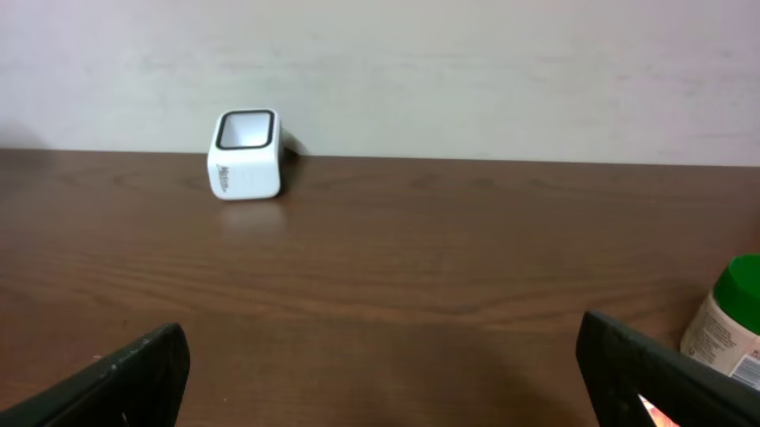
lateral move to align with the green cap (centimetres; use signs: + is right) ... +22.8
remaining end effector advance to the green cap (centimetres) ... 13.0
